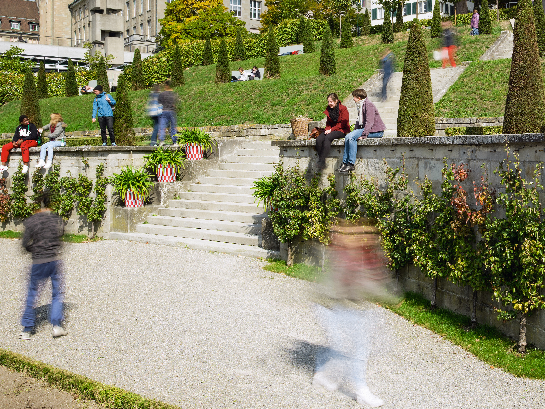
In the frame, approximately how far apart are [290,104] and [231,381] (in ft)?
62.6

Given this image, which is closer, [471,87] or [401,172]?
[401,172]

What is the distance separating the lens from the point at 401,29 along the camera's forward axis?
39919 millimetres

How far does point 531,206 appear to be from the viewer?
19.1 ft

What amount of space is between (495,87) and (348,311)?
1709cm

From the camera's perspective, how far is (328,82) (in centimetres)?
2619

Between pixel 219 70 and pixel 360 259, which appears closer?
pixel 360 259

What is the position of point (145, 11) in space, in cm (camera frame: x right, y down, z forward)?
(-1478, -2319, 7385)

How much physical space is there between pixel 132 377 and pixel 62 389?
61 centimetres

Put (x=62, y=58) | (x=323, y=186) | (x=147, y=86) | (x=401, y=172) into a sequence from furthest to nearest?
(x=62, y=58), (x=147, y=86), (x=323, y=186), (x=401, y=172)

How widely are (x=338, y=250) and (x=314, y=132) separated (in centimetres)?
588

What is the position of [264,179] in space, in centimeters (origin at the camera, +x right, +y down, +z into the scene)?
(-11, -52, 1194)

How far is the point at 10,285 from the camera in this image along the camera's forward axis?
10779 mm

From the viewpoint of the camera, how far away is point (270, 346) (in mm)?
7033

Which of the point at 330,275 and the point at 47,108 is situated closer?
the point at 330,275

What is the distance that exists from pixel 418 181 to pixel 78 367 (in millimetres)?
4549

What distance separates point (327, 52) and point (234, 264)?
18659 mm

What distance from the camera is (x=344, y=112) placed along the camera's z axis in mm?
9999

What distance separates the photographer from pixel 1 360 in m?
6.94

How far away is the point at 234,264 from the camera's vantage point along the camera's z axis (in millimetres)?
11172

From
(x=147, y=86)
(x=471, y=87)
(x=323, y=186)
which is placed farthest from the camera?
(x=147, y=86)

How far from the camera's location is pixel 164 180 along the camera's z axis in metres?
15.1

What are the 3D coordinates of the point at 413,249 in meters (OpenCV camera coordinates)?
(1.87, 0.60, 7.77)
